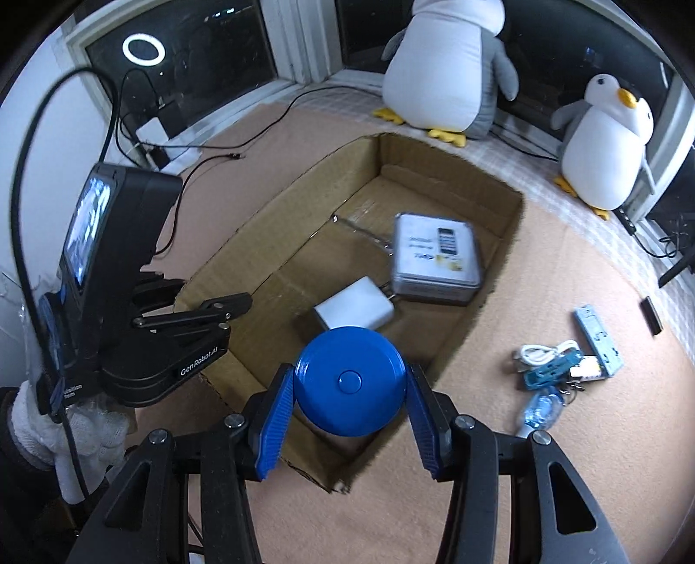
- sensor-to-spot at (385, 97) distance: 32.8cm.
- depth of the spot at (389, 152): 25.2cm.
- distant one of the spot at (181, 185), the spot at (393, 315): The spot at (393, 315).
- camera range to the spot at (146, 140): 28.7cm.
